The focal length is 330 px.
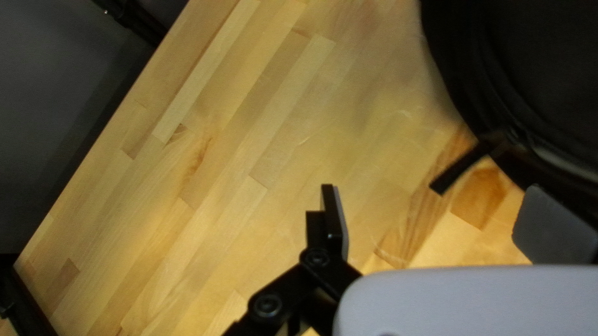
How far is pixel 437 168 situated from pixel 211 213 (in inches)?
8.53

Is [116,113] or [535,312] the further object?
[116,113]

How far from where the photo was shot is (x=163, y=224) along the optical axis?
350mm

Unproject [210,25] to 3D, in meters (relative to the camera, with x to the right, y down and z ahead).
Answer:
(-0.103, -0.177, 0.391)

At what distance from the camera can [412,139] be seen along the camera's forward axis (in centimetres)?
28.0

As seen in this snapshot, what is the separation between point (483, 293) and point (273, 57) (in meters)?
0.32

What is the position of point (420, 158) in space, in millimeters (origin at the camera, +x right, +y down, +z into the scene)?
(103, -13, 274)

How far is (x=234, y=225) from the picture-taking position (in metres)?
0.32

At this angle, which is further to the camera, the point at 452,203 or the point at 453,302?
the point at 452,203

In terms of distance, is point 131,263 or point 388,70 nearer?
point 388,70

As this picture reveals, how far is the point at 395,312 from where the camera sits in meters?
0.07

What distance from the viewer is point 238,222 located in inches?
12.59

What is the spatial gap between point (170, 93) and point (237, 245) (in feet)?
0.66

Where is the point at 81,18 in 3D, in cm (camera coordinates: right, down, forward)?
(-31.0, -22.4, 47.3)

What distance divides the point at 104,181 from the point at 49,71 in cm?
21.7

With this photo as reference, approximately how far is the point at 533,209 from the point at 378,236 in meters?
0.14

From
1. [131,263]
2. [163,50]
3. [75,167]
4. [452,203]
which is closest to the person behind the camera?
[452,203]

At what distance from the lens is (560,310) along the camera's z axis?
7.0cm

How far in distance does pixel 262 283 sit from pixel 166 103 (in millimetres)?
238

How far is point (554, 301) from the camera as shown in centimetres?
7.2

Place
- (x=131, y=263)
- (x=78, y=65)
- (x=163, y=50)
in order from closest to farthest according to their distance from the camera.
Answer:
(x=131, y=263)
(x=163, y=50)
(x=78, y=65)

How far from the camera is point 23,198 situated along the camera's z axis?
526 mm

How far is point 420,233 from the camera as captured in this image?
0.26 metres
